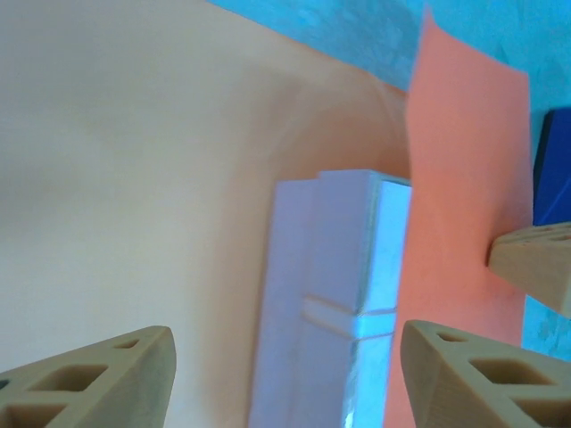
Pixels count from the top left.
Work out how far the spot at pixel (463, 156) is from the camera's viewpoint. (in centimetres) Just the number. 16.7
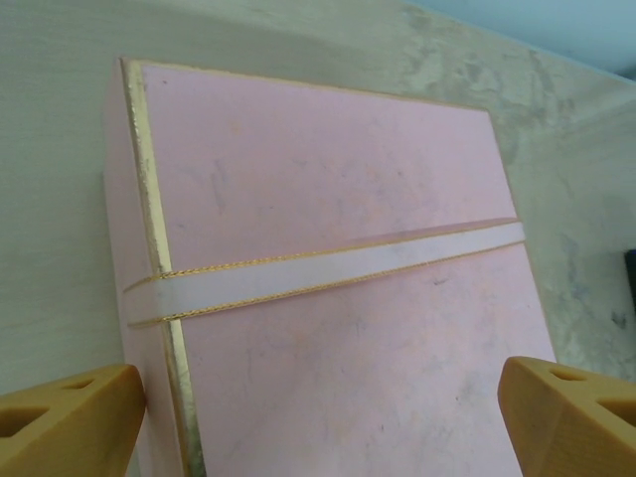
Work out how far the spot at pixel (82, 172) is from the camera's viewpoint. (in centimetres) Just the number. 14.0
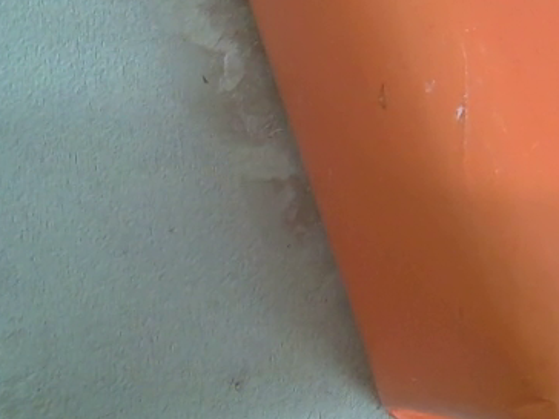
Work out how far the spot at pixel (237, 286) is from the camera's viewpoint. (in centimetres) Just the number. 15.7
